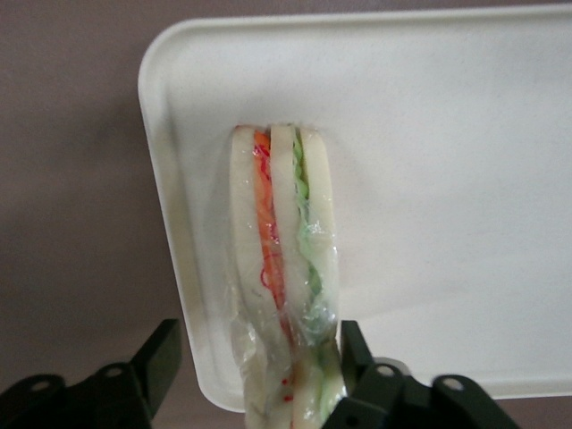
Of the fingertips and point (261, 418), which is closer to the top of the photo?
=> the fingertips
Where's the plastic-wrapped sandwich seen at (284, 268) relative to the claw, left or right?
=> right
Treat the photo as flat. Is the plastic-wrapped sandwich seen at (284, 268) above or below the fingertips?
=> above
